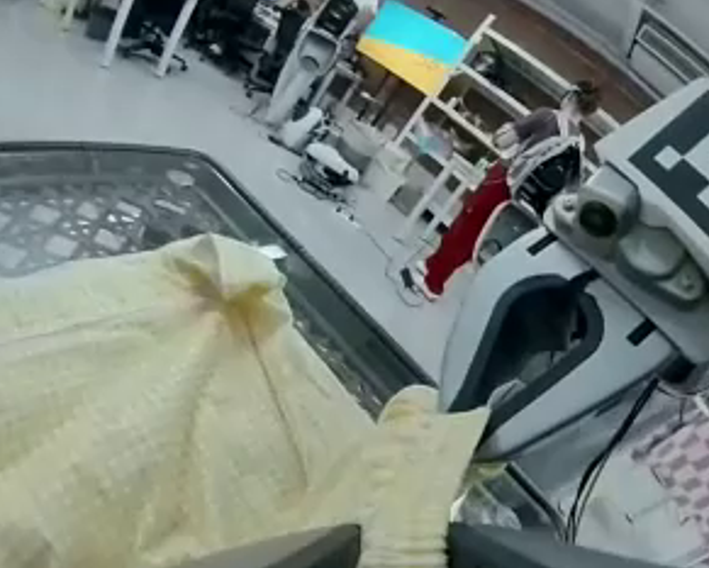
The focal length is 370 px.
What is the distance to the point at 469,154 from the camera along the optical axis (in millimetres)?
3442

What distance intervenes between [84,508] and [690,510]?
6.656 feet

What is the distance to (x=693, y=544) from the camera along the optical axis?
1.026 m

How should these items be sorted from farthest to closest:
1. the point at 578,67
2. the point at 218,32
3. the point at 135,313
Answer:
the point at 218,32 → the point at 578,67 → the point at 135,313

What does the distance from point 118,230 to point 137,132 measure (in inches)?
80.27

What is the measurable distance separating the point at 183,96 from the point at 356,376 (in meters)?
3.093

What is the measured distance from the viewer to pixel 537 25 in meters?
3.256

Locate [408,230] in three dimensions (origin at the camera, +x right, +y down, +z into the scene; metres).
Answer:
(0.402, -0.413, 2.797)

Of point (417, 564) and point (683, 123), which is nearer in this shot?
point (417, 564)

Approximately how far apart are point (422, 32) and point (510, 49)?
916 millimetres

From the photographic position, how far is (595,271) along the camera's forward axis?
5.97 inches

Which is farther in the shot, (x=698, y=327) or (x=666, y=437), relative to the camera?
(x=666, y=437)

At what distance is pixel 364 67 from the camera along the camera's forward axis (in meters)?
3.873

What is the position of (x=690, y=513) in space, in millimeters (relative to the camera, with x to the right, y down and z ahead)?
(1482, 958, 1035)

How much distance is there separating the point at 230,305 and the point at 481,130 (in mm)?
3671

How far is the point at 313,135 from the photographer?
295.6cm

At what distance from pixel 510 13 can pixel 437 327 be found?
3.549 meters

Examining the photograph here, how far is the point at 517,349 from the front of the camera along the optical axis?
17.9 centimetres

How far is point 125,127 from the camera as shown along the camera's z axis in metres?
1.867

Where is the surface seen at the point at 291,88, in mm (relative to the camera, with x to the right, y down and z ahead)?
(-533, -1617, 2959)

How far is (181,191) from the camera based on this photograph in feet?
1.304

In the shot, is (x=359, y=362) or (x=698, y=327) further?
(x=359, y=362)

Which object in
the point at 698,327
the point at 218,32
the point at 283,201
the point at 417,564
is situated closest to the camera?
the point at 417,564
